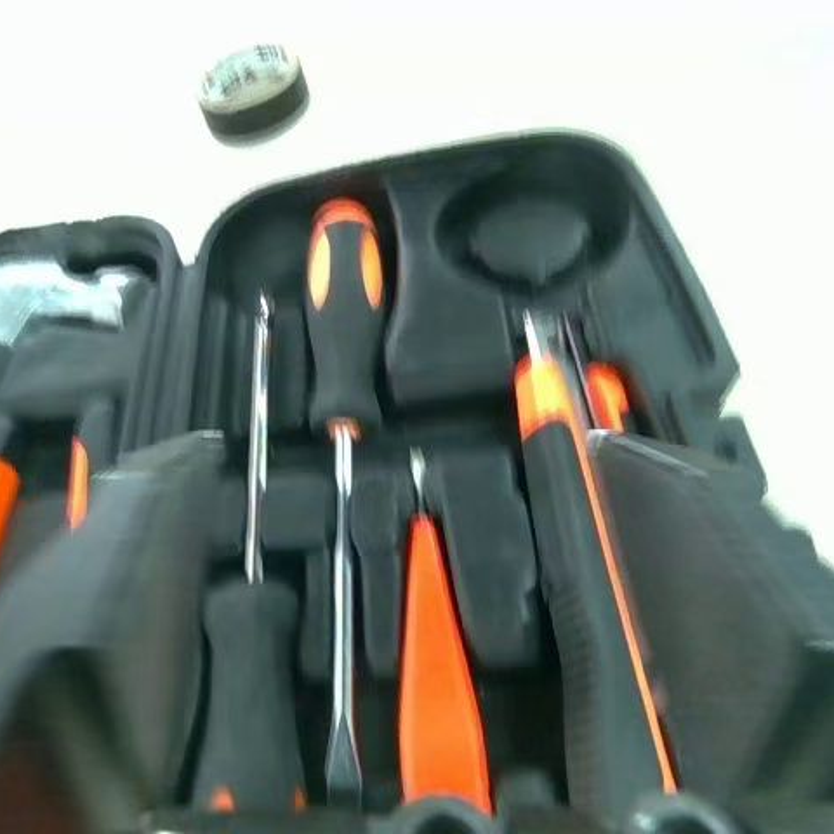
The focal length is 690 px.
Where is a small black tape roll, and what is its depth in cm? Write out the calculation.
Position in the image: (252, 91)
Opposite edges: (204, 113), (302, 75)
Apparent span = sqrt((302 - 204)^2 + (113 - 75)^2) = 105 px
Physical span ≈ 4.6 cm
Depth = focal length * physical span / apparent span = 690 * 4.6 / 105 = 30.2 cm
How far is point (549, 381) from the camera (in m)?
0.171
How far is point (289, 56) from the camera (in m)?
0.308
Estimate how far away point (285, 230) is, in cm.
23.6
